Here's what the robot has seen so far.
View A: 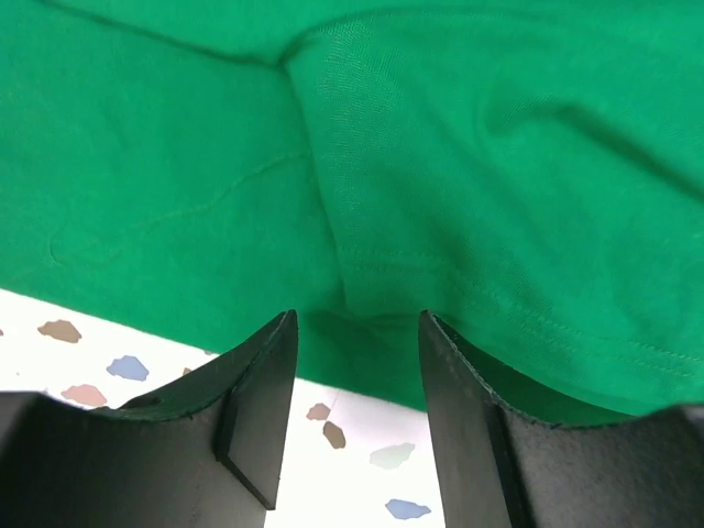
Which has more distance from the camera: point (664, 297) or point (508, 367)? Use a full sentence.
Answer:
Between point (508, 367) and point (664, 297), the object deeper in the scene is point (664, 297).
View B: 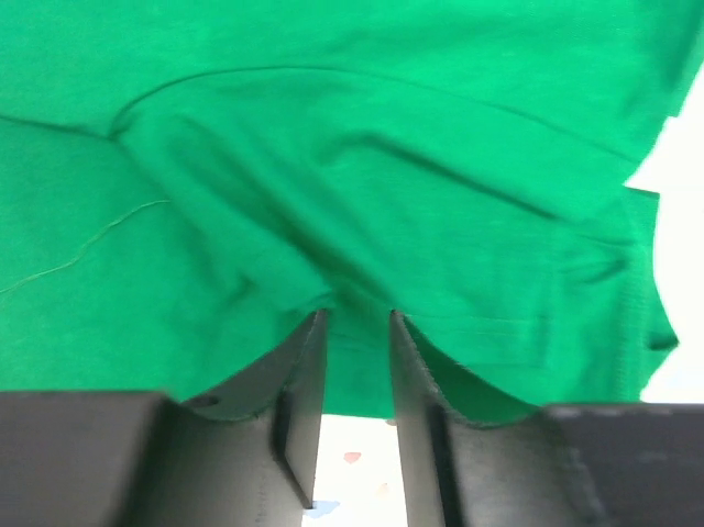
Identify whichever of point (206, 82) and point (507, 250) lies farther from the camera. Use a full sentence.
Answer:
In this photo, of point (206, 82) and point (507, 250), the more distant one is point (507, 250).
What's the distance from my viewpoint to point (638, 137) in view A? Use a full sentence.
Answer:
From the lens, point (638, 137) in view A is about 13.2 centimeters away.
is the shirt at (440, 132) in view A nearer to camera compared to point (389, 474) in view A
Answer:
Yes
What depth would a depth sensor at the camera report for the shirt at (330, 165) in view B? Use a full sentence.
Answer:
The camera is separated from the shirt at (330, 165) in view B by 16.5 centimeters.
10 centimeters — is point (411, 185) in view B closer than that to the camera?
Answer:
No
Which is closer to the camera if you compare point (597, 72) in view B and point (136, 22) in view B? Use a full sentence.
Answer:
Of point (597, 72) in view B and point (136, 22) in view B, the one in front from the camera's view is point (136, 22) in view B.
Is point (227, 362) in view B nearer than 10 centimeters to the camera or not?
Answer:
No
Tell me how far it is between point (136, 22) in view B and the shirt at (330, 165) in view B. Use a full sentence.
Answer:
Going straight from point (136, 22) in view B to the shirt at (330, 165) in view B covers 7.8 centimeters.
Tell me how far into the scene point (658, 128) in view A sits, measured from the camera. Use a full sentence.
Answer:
Point (658, 128) in view A has a depth from the camera of 13.1 centimeters.
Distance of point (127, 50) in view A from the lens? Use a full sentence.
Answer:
The distance between the camera and point (127, 50) in view A comes out to 14.1 centimeters.
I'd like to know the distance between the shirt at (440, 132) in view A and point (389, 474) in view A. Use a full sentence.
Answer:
The shirt at (440, 132) in view A and point (389, 474) in view A are 13.9 centimeters apart.
